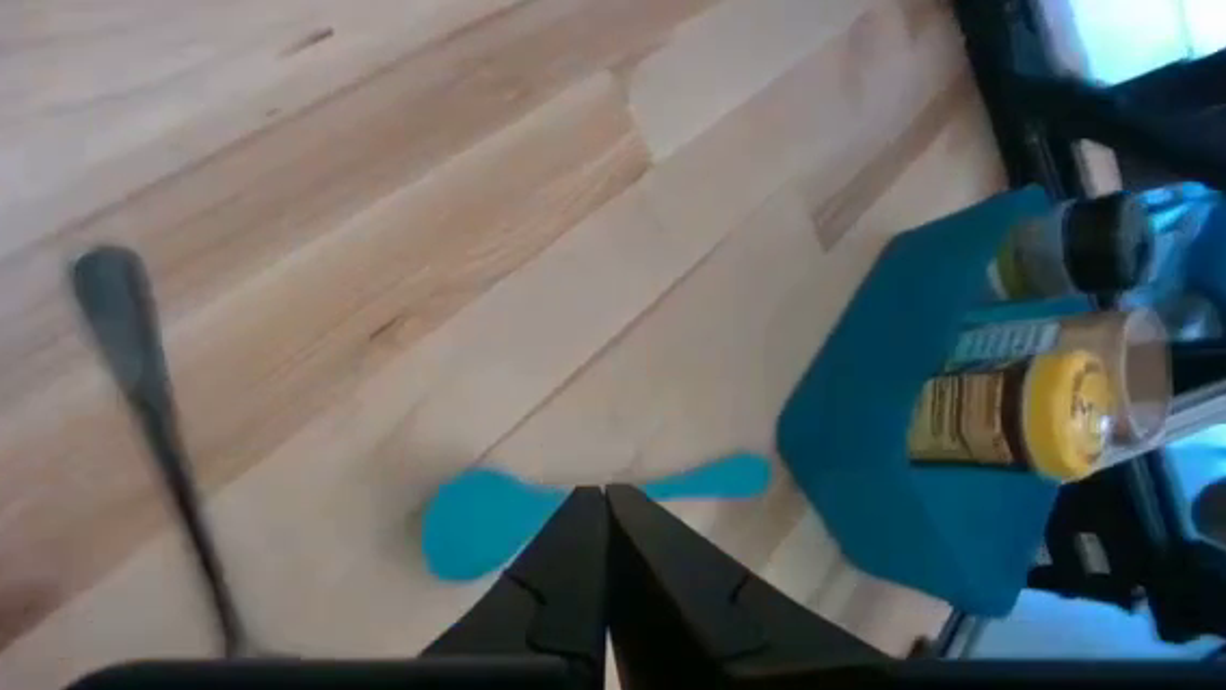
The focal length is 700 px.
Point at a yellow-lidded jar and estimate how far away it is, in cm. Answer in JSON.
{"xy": [1015, 414], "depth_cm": 26.0}
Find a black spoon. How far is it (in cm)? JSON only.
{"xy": [113, 290], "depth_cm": 18.2}
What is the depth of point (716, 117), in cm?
31.3
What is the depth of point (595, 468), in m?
0.27
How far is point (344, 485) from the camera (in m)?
0.21
